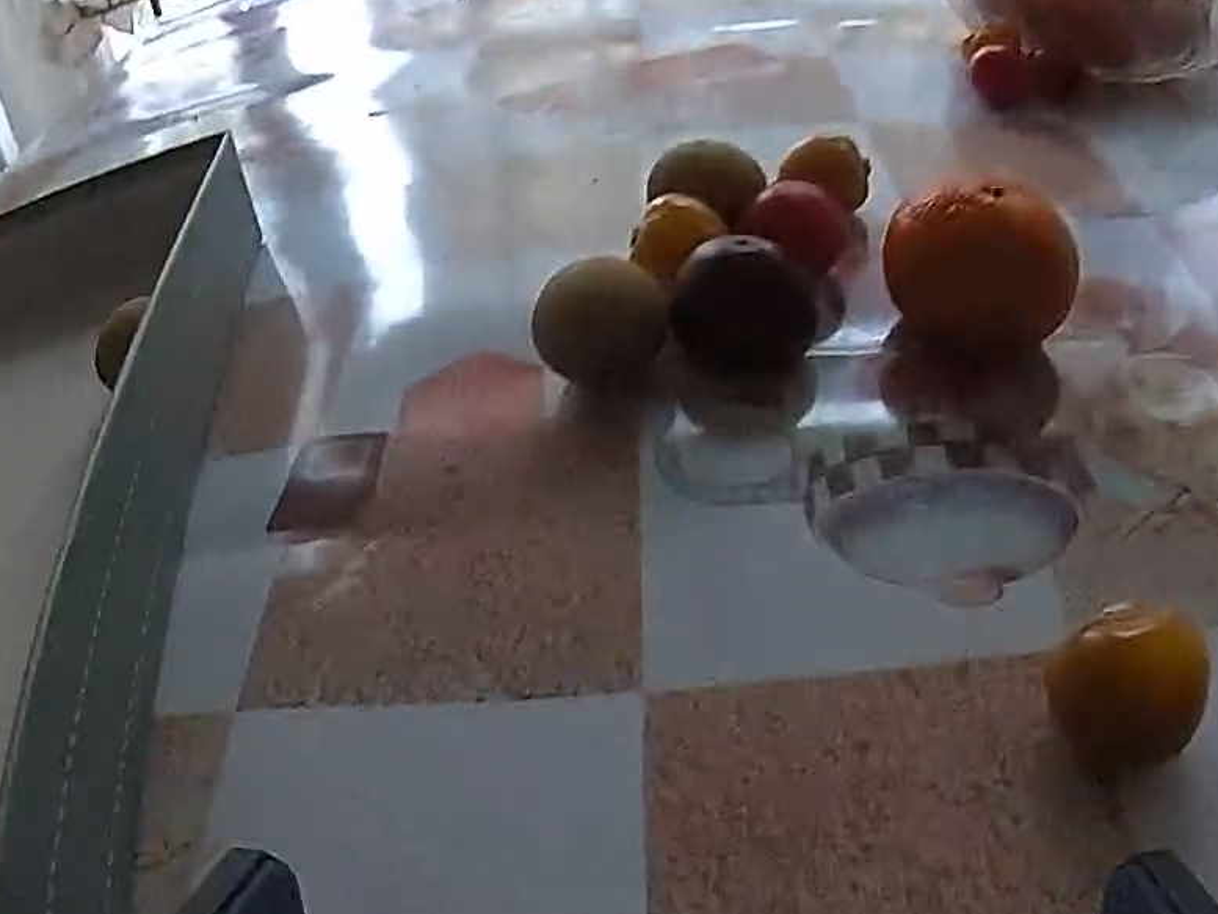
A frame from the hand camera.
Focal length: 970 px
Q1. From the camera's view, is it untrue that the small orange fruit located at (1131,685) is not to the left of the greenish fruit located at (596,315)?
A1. no

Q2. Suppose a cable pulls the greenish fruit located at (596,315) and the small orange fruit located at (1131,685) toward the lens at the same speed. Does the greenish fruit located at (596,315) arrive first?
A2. no

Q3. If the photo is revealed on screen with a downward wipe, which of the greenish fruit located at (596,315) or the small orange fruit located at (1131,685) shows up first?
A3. the greenish fruit

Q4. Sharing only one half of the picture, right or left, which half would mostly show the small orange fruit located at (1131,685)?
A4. right

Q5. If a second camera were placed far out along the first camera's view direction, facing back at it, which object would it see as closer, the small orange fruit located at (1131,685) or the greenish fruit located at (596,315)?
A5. the greenish fruit

